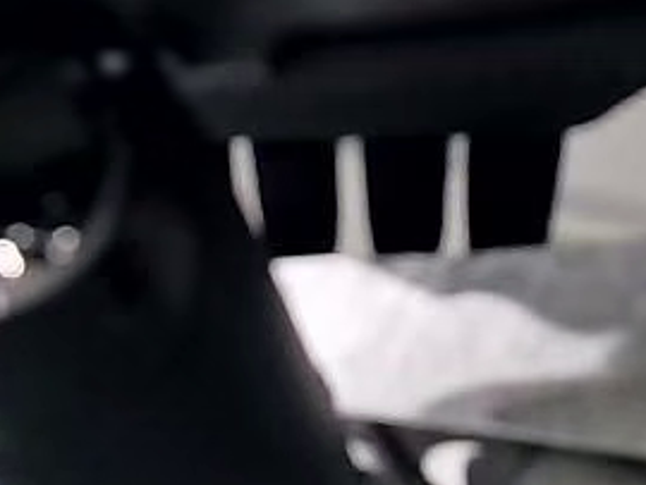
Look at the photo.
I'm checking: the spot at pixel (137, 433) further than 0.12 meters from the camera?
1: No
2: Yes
1
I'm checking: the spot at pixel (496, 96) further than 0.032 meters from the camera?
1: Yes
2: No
1
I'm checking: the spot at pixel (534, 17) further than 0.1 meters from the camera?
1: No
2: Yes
1
